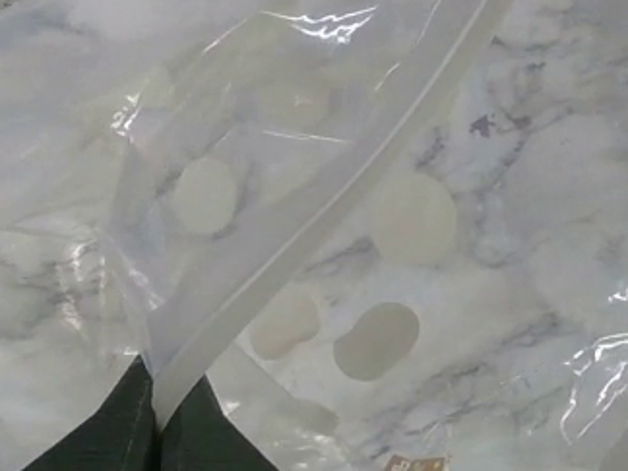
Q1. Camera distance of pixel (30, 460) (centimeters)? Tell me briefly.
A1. The camera is 33.3 cm from pixel (30, 460).

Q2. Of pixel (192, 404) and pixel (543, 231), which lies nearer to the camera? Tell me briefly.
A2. Pixel (192, 404) is the nearer one.

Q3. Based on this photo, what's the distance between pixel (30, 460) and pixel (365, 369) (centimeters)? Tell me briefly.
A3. 16.1 cm

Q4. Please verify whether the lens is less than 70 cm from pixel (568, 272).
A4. yes

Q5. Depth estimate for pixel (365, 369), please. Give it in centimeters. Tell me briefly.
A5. About 35.1 cm from the camera.

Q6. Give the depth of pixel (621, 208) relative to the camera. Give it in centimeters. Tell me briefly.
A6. 35.3 cm from the camera.

